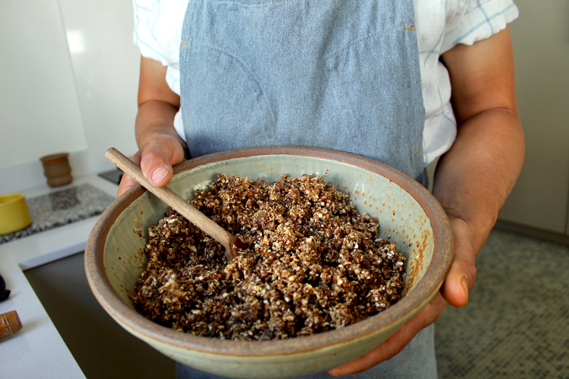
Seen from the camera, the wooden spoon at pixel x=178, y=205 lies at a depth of 0.549 m.
